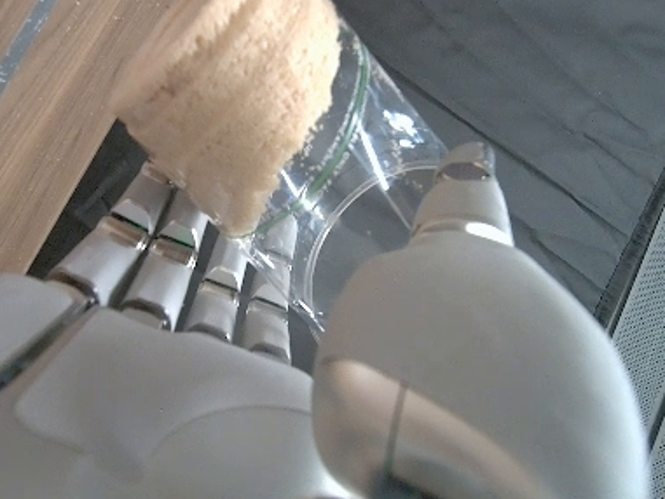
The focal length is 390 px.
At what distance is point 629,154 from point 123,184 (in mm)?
852

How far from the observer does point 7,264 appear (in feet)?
1.152

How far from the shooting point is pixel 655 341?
1.337 meters

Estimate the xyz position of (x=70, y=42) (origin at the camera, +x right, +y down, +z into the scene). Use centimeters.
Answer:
(-20.3, -14.9, 26.5)

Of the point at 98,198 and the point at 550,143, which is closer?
the point at 98,198

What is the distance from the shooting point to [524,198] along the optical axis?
0.723 meters

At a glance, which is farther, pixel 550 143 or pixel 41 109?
pixel 550 143

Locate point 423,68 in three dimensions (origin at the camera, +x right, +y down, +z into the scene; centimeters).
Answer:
(13.4, -26.2, 64.3)

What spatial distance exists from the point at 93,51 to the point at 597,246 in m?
0.828

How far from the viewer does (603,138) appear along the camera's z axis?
77.4 centimetres

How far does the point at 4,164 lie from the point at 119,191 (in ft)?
0.781

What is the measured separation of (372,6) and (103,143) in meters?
0.441

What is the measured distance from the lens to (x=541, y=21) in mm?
715

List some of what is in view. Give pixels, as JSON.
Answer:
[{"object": "sugar", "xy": [233, 81]}]

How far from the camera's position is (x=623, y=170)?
31.24 inches

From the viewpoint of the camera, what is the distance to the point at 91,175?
472 mm

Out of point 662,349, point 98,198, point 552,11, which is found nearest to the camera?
point 98,198

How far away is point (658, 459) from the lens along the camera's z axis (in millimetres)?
1310
